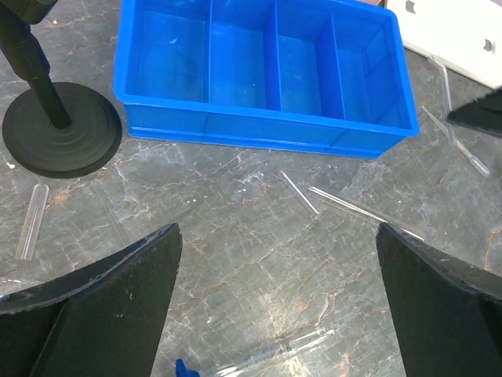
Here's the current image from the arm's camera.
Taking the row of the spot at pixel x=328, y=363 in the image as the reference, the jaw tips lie above it.
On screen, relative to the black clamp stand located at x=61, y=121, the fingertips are lower.
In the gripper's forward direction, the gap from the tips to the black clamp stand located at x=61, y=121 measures 190 millimeters.
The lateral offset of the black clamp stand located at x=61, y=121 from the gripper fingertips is 220 millimeters to the left.
